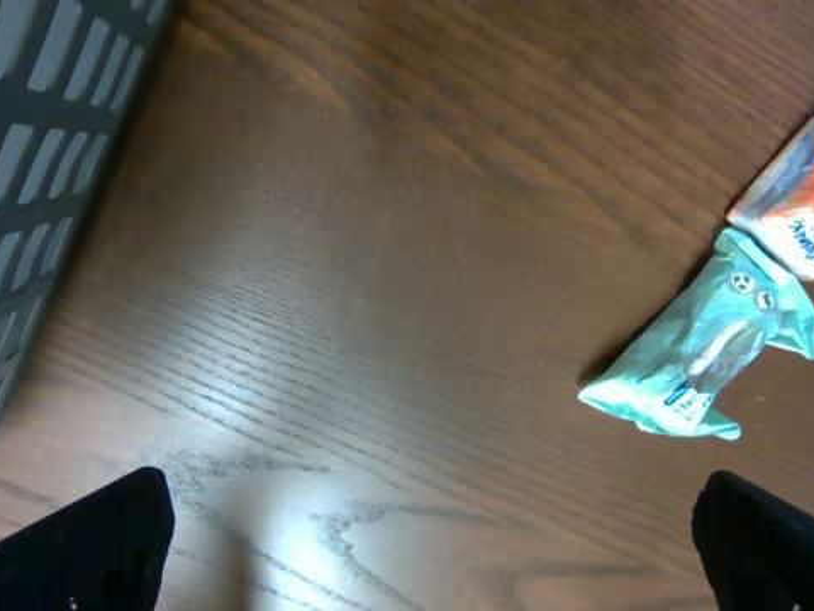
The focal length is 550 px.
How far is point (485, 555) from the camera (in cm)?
33.5
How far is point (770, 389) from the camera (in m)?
0.337
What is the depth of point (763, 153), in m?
0.306
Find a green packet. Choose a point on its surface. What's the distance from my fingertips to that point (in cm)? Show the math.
Where the fingertips would meet: at (424, 502), depth ≈ 9.5 cm
Green packet: at (743, 308), depth ≈ 28.3 cm
Ahead = object depth - fingertip depth = 28.3 - 9.5 = 18.8 cm
Right of the fingertips ≈ 16.3 cm
Down from the fingertips ≈ -3.3 cm
Total distance = sqrt(ahead^2 + right^2 + down^2) = sqrt(18.8^2 + 16.3^2 + (-3.3)^2) = 25.1 cm
